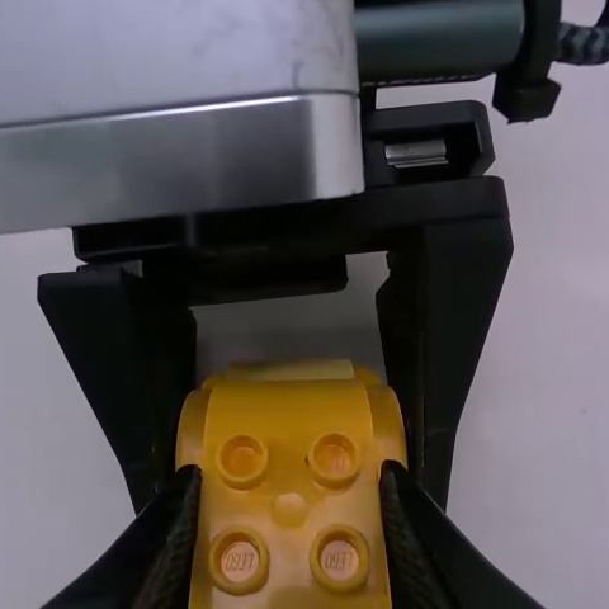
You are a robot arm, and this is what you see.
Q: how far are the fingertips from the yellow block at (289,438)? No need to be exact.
0.01 m
